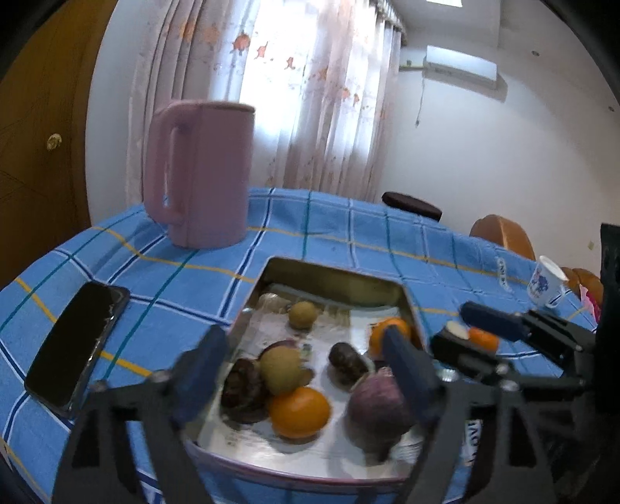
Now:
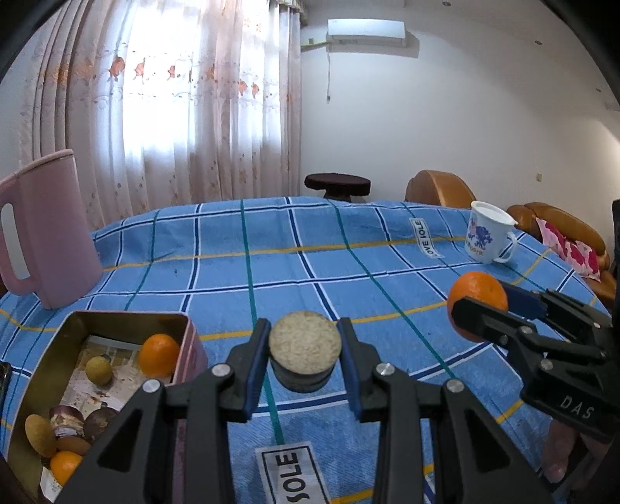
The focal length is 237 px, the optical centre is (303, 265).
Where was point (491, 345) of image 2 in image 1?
[541, 354]
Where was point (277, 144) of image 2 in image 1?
[364, 155]
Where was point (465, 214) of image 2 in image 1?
[532, 264]
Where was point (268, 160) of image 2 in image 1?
[354, 168]
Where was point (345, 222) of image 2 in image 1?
[456, 248]
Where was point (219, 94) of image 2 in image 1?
[326, 94]
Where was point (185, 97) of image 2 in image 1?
[297, 90]
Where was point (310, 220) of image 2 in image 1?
[435, 239]
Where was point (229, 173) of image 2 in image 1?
[320, 171]
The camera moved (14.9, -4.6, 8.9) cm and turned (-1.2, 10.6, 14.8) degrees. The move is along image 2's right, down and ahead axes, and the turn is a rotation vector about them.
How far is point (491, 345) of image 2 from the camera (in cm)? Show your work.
Match in image 1: (541, 354)
Lens distortion: too large to triangulate
Depth ≈ 18.3 cm
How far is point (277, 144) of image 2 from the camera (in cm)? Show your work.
Match in image 1: (364, 155)
Lens distortion: too large to triangulate
Depth ≈ 187.8 cm
